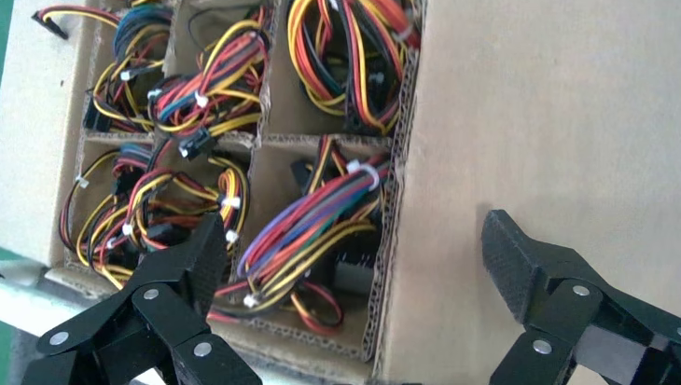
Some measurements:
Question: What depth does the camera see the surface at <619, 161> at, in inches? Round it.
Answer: 6 in

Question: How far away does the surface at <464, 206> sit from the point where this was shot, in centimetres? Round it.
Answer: 16 cm

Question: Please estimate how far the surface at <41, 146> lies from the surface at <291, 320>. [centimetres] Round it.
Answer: 24 cm

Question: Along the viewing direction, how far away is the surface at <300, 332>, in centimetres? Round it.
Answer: 19 cm

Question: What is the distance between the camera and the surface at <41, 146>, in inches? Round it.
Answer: 12 in

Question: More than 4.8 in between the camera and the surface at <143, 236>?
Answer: yes

